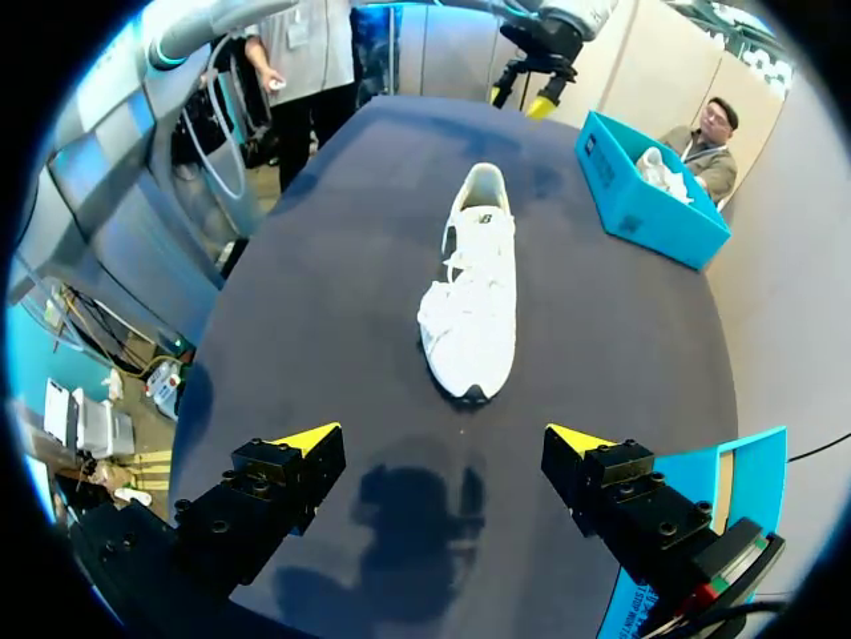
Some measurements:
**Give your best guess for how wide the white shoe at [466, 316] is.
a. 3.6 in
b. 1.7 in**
a.

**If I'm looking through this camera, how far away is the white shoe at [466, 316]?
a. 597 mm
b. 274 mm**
b.

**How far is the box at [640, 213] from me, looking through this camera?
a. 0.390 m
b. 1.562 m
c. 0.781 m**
a.

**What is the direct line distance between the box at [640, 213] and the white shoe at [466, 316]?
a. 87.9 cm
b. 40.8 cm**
b.

